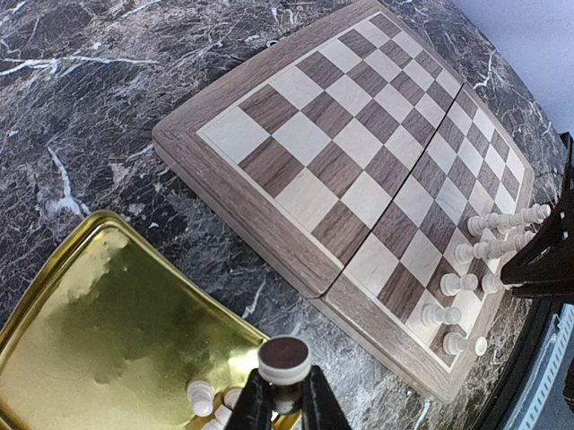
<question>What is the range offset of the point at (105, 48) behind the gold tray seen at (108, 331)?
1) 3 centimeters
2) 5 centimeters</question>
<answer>2) 5 centimeters</answer>
